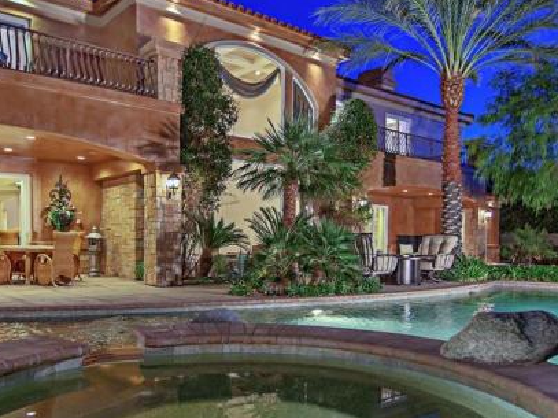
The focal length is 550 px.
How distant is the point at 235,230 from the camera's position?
1360cm

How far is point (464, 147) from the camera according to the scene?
20.1 meters

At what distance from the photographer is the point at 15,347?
4.20 m

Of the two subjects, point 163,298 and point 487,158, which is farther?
point 487,158

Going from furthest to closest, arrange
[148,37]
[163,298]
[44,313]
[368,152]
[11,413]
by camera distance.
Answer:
[368,152] → [148,37] → [163,298] → [44,313] → [11,413]

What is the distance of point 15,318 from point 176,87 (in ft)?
21.8

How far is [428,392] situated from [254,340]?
1.63m

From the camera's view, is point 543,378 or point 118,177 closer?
point 543,378

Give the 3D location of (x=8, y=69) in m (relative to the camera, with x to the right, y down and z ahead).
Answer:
(-4.81, -2.45, 9.79)

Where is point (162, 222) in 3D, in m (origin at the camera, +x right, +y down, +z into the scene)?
(-2.50, 0.32, 11.57)

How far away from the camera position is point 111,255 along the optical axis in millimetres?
13555

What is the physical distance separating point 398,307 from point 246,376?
5678 mm

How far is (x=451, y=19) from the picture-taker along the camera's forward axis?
13.7 meters

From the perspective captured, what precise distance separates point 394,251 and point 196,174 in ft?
31.6

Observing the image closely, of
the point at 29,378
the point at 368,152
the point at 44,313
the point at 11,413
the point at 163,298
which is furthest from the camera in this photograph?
the point at 368,152

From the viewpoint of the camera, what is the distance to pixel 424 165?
736 inches

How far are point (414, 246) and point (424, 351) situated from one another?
50.7ft

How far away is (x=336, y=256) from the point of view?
10.1 meters

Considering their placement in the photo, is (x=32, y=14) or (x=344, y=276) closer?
(x=344, y=276)

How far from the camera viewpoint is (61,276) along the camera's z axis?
1057 cm

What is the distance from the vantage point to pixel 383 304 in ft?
32.0

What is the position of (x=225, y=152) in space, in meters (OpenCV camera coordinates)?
(-1.26, -1.25, 12.76)

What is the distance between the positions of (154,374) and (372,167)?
13314 mm
